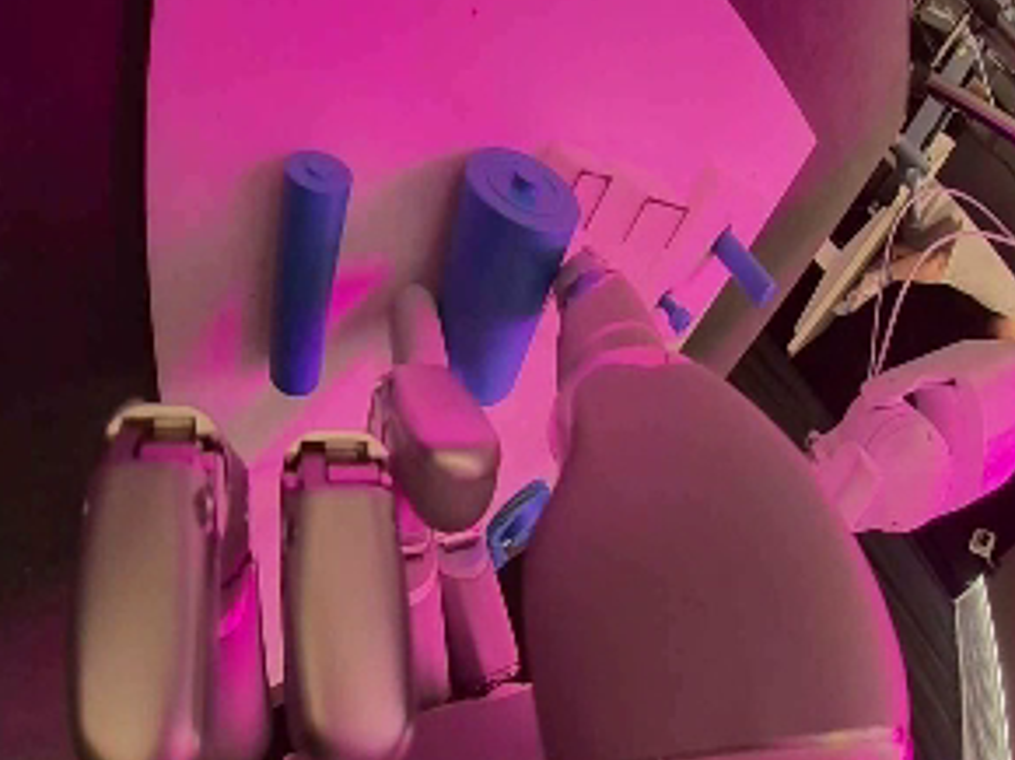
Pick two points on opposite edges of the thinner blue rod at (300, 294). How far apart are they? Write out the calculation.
True size ~ 5.1 cm
Opposite edges: (286, 394), (321, 151)
Apparent size = sqrt((321 - 286)**2 + (394 - 151)**2) = 246 px
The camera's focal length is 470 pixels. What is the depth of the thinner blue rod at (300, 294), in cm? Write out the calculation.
Depth = focal length * true size / apparent size = 470 * 5.1 / 246 = 9.7 cm
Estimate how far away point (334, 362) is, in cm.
14.1
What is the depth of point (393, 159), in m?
0.11
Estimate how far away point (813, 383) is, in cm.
225.1
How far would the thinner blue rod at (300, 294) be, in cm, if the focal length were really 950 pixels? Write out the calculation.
Depth = focal length * true size / apparent size = 950 * 5.1 / 246 = 19.7 cm
